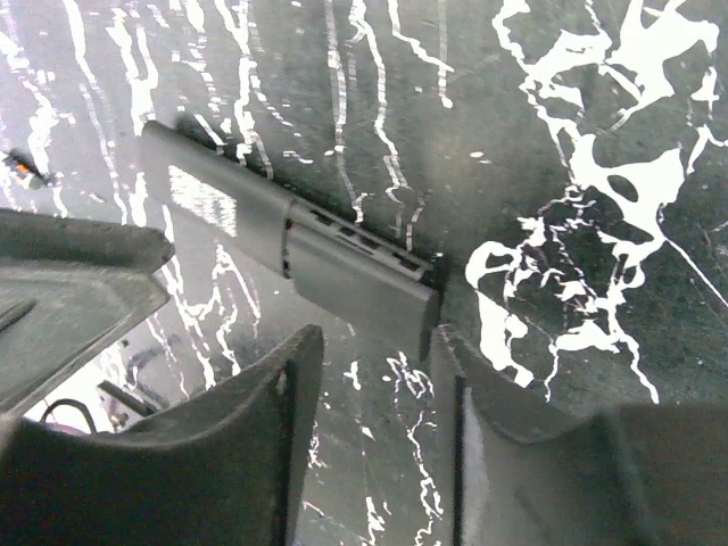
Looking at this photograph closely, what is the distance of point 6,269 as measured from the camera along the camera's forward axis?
0.480 feet

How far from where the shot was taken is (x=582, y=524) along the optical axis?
0.038m

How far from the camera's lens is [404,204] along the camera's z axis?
0.172 m

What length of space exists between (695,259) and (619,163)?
1.27 inches

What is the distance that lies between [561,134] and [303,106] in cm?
9.4

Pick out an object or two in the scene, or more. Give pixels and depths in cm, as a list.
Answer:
- remote control (292, 245): 19.5 cm

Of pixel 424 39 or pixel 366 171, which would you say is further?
pixel 366 171

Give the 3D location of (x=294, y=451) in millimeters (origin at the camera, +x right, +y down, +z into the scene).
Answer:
(-15, 38, 107)

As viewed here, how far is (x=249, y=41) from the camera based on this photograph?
7.26 inches

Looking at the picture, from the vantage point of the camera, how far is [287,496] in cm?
10.1

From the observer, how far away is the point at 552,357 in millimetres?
161

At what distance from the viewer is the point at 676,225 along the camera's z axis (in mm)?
121

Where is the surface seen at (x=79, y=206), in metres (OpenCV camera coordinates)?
(-0.186, -0.044, 0.336)

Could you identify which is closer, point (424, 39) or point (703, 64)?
point (703, 64)

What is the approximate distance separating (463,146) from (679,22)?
62 mm

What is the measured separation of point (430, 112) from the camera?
151 millimetres

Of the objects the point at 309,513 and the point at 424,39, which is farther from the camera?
the point at 309,513

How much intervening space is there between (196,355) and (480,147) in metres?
0.248
